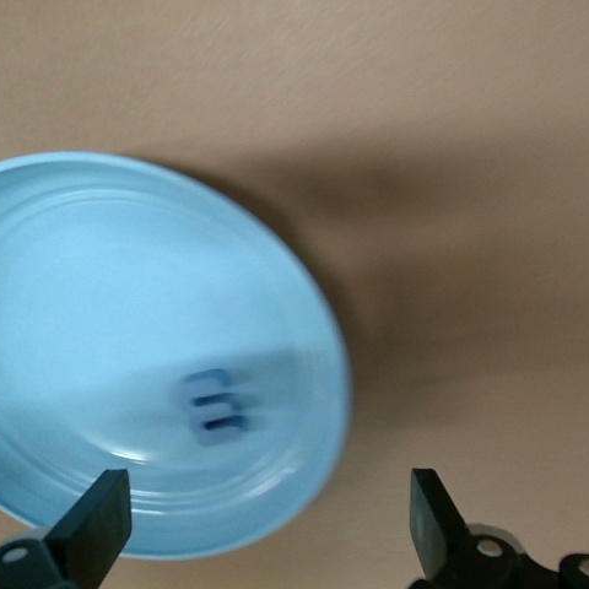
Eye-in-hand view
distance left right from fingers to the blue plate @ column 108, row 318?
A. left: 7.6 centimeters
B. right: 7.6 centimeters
A
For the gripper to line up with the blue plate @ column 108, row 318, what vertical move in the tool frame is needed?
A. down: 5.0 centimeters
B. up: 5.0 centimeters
B
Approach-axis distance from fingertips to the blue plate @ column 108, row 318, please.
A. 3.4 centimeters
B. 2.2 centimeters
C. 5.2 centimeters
C
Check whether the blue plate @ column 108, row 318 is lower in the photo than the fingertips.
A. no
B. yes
A
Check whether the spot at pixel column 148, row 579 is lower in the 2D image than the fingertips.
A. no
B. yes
B
